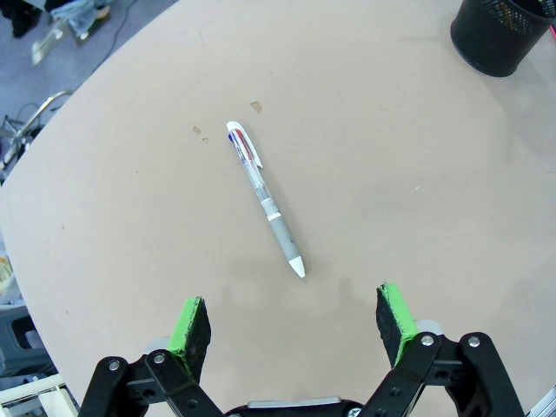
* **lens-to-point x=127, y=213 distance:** 27.8 cm
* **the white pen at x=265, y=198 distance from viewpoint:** 24.8 cm
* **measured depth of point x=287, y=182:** 25.4 cm
